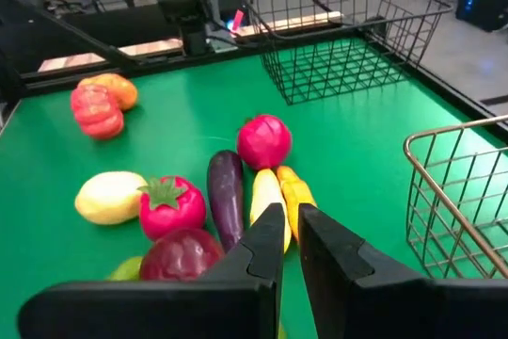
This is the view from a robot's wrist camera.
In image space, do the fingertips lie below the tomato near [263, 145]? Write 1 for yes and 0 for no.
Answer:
1
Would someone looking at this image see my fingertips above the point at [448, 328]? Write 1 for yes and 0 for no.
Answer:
1
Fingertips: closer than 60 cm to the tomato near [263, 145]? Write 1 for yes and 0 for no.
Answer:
1
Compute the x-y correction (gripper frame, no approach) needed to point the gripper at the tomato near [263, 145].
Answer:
Left 0.7 in, down 1.8 in
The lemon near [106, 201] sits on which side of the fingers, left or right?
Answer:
Left
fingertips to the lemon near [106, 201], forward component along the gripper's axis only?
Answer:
7.5 in
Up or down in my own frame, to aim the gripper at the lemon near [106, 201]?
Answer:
Down
